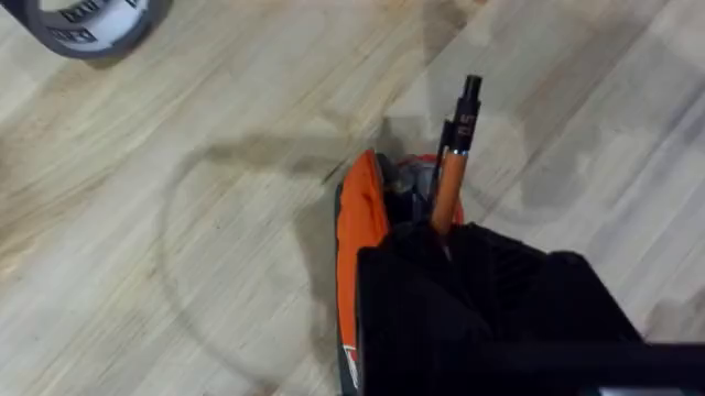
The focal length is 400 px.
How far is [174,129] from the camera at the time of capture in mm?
346

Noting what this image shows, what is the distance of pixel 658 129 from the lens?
0.400 metres

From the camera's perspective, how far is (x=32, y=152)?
0.332m

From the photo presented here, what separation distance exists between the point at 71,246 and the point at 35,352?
0.088m

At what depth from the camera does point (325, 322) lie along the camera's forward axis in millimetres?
353

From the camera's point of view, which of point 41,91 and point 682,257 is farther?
point 682,257

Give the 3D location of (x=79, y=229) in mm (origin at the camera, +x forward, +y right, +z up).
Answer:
(333, -224, -23)

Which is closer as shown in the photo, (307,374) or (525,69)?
(307,374)

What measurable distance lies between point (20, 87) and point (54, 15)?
7.3cm

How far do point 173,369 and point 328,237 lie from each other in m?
0.170

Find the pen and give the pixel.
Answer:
(451,165)

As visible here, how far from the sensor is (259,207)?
1.151 feet

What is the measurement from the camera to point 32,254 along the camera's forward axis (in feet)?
1.076

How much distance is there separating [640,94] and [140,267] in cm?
49.7

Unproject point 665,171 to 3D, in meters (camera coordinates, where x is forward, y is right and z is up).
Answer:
(0.400, 0.315, 0.031)

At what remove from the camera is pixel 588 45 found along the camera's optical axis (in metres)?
0.395

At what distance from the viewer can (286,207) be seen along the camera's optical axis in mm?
354
